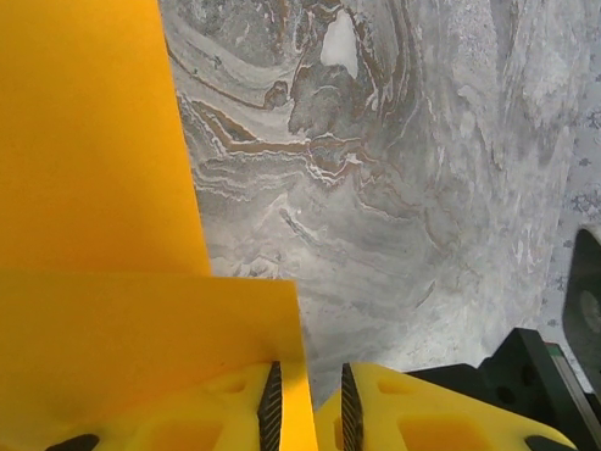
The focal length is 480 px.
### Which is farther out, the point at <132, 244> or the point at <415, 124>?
The point at <415, 124>

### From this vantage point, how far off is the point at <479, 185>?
Approx. 0.291 m

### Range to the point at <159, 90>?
Approx. 0.088 m

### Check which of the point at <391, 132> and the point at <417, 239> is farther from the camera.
The point at <417, 239>

